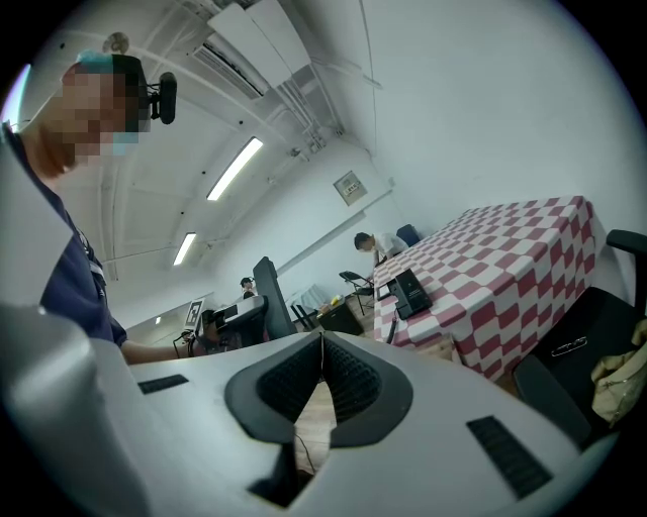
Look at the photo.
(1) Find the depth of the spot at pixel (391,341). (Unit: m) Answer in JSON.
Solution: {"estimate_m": 0.402}
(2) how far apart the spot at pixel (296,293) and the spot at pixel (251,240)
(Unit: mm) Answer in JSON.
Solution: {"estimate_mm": 1752}
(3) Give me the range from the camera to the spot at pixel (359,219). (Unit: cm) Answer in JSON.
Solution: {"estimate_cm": 286.8}
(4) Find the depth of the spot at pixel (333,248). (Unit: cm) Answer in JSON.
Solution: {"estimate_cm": 311.9}
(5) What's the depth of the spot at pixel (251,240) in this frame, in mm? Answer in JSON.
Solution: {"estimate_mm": 3606}
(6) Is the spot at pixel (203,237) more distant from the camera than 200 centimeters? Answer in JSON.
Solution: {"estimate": true}
